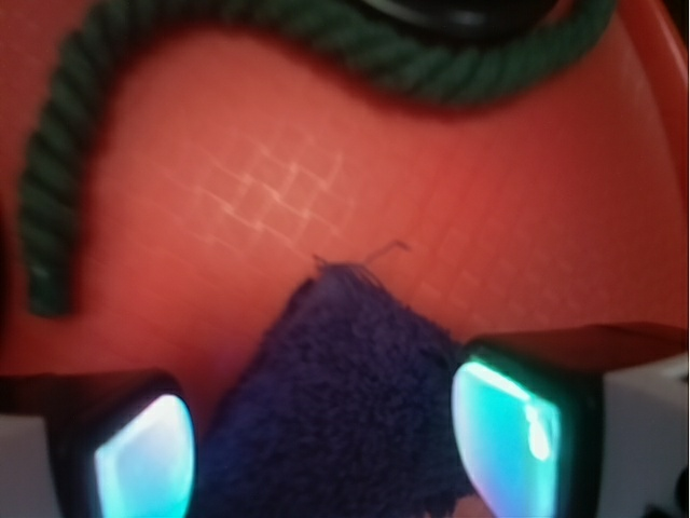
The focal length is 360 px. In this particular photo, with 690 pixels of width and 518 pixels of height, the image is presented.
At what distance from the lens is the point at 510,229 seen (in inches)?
3.87

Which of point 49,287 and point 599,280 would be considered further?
point 599,280

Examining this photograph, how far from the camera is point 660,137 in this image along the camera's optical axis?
111mm

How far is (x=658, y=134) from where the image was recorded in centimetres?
11.1

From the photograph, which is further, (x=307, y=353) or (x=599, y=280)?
(x=599, y=280)

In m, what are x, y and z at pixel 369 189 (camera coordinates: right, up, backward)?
(0.011, 0.019, -0.091)

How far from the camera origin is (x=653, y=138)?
0.110m

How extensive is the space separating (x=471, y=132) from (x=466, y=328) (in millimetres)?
54

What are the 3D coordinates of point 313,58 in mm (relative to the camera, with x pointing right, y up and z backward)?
(-4, 53, -90)

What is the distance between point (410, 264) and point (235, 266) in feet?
0.145

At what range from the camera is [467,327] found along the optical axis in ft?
0.311

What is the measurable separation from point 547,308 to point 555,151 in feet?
0.153

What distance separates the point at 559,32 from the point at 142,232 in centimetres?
12.5

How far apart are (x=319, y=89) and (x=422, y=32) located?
2.9cm

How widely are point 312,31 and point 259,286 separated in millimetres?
62

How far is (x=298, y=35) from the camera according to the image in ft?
0.275

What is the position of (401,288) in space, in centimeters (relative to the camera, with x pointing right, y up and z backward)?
(1.9, -0.6, -9.2)

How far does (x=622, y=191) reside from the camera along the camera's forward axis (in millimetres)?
107

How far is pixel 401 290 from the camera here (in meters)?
0.092

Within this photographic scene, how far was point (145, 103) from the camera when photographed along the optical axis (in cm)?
8.3

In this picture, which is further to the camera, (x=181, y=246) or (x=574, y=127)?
(x=574, y=127)
